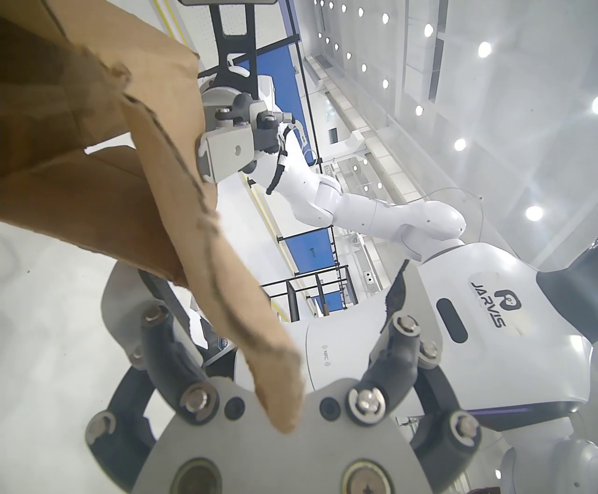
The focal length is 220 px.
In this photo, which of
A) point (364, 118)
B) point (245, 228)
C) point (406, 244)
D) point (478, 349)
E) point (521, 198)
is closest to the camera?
point (478, 349)

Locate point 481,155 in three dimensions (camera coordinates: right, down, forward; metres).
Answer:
(3.221, -1.575, 3.469)

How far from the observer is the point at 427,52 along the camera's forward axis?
3.62 meters

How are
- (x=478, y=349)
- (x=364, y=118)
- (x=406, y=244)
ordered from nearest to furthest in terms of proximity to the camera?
1. (x=478, y=349)
2. (x=406, y=244)
3. (x=364, y=118)

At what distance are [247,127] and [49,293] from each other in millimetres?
258

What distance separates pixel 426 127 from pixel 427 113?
9.77 inches

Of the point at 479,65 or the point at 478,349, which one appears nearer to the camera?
the point at 478,349

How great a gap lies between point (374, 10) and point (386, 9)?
0.37 meters

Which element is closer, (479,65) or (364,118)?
(479,65)

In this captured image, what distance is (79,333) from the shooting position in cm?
22.9

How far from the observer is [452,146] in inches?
154.88

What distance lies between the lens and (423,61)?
3758mm

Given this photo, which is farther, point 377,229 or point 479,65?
point 479,65

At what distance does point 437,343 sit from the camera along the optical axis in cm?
7.9

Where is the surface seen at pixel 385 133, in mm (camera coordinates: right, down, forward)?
(2443, -2881, 5368)

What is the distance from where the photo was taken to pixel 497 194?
3.46 m

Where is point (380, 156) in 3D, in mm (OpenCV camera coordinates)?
(2346, -2349, 5472)

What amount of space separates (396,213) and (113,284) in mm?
546

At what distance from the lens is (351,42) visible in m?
5.22

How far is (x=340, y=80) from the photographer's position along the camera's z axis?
590.9 cm

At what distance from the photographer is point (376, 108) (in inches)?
212.58

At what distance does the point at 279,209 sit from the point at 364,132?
357.9 centimetres

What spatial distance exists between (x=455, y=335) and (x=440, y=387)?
0.34m
